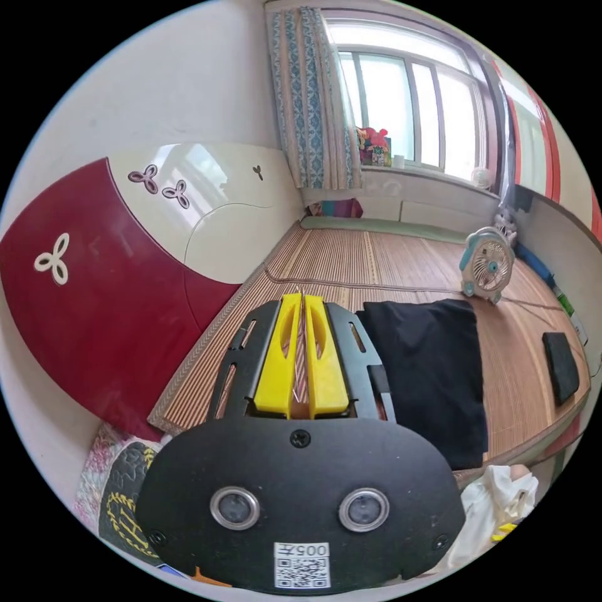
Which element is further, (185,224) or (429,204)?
(429,204)

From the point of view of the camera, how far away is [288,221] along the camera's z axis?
1.367 m

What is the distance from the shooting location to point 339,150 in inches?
48.50

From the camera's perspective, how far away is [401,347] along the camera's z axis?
328mm

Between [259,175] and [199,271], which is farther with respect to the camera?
[259,175]

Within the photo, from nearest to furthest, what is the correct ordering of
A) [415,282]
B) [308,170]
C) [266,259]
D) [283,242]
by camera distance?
[415,282] → [266,259] → [283,242] → [308,170]

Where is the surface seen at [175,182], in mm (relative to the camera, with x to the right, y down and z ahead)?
(-434, -415, 420)

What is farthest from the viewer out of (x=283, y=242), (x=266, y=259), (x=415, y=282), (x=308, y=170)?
(x=308, y=170)

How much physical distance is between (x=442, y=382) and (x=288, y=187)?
170.0 cm

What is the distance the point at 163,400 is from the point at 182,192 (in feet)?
2.217

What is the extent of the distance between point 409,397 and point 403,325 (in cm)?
17.0

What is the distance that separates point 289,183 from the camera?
1.405 metres

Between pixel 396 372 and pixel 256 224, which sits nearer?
pixel 396 372

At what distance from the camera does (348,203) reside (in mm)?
1662

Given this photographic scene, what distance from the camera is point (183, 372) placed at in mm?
466

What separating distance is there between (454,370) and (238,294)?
80.7 centimetres

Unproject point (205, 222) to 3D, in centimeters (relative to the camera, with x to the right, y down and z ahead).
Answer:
(-36.9, -31.1, 57.4)

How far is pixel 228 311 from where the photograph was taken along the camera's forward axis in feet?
2.289

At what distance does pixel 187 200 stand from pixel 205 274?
0.279 m

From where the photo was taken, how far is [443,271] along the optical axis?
2.959 feet

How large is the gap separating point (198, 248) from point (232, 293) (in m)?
0.245

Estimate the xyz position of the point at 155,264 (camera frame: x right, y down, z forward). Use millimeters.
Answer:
(-415, -112, 387)

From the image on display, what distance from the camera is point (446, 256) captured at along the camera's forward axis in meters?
1.048
